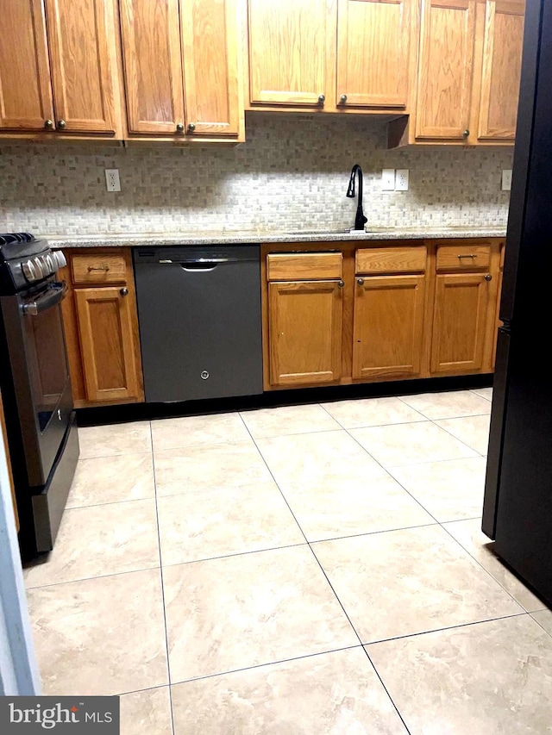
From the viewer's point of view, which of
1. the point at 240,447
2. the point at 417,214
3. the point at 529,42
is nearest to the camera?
the point at 529,42

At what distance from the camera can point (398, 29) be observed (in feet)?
9.09

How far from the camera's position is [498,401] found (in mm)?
1518

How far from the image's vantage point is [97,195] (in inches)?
115

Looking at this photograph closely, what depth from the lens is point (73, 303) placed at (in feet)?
8.20

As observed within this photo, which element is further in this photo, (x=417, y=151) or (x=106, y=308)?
(x=417, y=151)

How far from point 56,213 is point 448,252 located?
207 cm

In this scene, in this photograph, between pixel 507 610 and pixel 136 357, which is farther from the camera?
pixel 136 357

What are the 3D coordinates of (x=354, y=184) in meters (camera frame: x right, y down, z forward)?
(0.46, -1.07, 3.19)

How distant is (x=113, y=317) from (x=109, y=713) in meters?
1.81

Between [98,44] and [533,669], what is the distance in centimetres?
281

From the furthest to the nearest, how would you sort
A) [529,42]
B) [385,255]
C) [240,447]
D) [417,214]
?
[417,214] → [385,255] → [240,447] → [529,42]

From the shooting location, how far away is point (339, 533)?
1.71 m

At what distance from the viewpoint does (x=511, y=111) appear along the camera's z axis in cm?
302

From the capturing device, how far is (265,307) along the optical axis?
2715 mm

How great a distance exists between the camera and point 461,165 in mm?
3338

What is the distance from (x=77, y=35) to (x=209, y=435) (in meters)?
1.88

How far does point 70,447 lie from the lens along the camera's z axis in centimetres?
204

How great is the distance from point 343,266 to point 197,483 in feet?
4.40

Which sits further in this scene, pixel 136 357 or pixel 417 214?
pixel 417 214

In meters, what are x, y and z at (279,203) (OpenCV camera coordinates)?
(0.02, -0.94, 3.13)

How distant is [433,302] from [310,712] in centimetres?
223

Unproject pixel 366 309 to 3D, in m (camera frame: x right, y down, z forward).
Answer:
(0.47, -0.30, 2.84)
